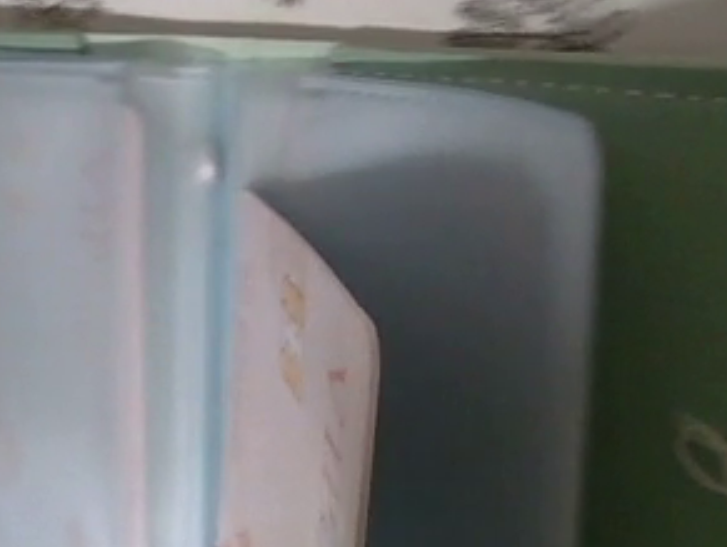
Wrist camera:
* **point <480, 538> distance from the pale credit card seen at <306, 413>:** 1.0 inches.
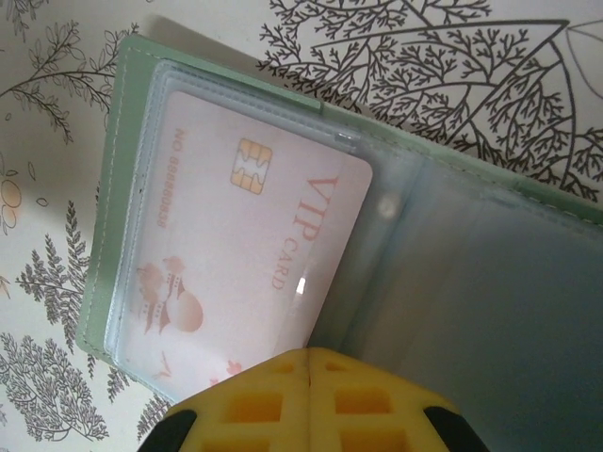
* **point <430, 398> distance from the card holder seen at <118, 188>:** 3.9 inches.
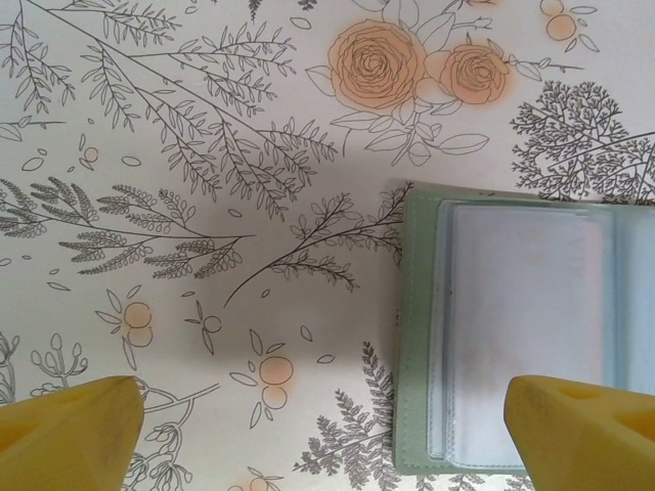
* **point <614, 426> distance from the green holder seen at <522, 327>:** 3.2 inches.
